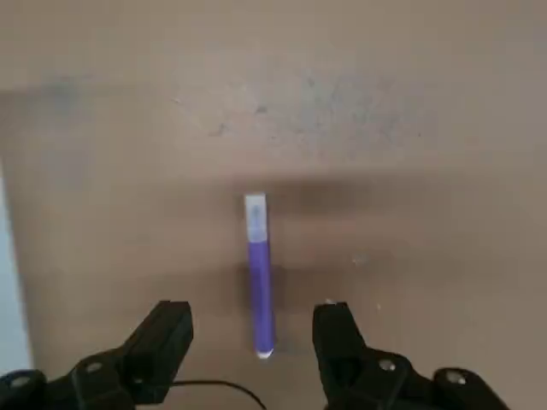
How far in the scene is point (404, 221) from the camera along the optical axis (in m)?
0.25

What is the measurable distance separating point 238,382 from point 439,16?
0.32 metres

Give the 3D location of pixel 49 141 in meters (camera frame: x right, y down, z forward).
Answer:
(-0.175, -0.052, 0.253)

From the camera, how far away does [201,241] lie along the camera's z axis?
26.2cm

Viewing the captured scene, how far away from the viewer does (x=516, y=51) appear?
0.23 metres

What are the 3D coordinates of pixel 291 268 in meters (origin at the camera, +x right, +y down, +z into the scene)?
(0.013, 0.048, 0.263)

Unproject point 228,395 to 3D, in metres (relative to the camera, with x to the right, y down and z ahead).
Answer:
(-0.041, 0.163, 0.285)

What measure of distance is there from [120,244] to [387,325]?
226 mm

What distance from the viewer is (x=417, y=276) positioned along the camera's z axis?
26.1cm

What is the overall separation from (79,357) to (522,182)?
0.39m

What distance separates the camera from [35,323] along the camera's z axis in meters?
0.28

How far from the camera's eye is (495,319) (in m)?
0.27

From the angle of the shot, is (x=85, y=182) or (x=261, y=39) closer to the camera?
(x=261, y=39)

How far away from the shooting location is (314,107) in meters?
0.24

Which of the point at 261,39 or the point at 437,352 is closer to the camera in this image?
the point at 261,39

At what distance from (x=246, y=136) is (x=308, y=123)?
0.153ft

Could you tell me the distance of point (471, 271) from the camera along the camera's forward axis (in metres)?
0.26

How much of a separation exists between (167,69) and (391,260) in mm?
223

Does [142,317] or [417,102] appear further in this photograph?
[142,317]

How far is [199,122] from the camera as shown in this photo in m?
0.25

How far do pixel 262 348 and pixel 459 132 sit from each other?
224 millimetres
